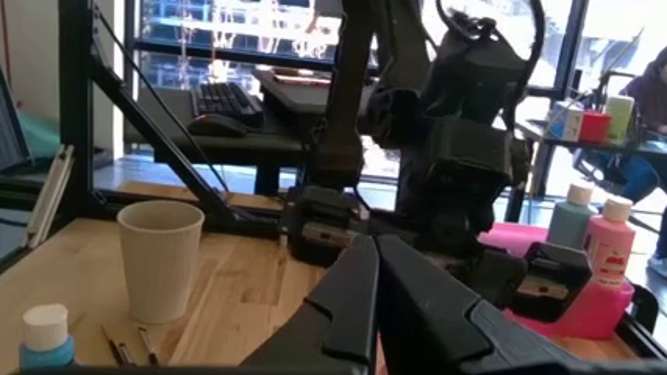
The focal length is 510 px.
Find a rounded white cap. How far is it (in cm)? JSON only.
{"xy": [46, 317], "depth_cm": 33.9}
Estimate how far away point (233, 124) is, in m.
1.040
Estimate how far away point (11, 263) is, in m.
0.588
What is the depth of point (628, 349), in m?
0.563
